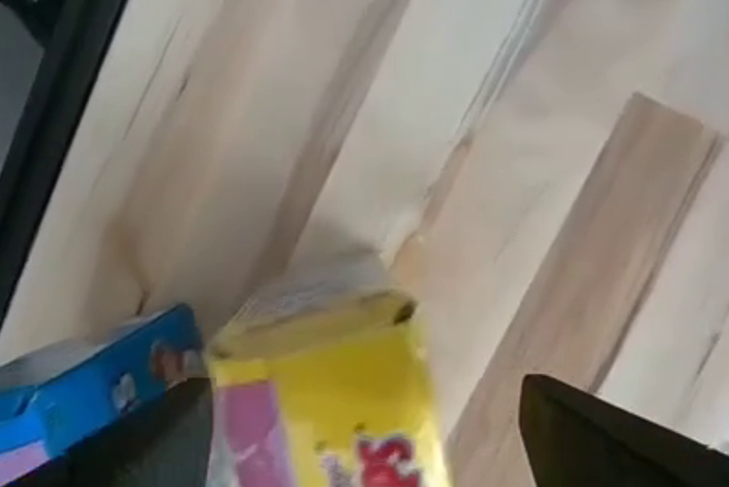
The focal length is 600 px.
the blue box seen at column 30, row 424 relative to the jaws, all three axes please
A rough figure will do.
=> 7 centimetres to the left / 1 centimetre down / 1 centimetre forward
To point my fingers straight at the yellow box seen at column 343, row 463, up or down in my image?
=> Down
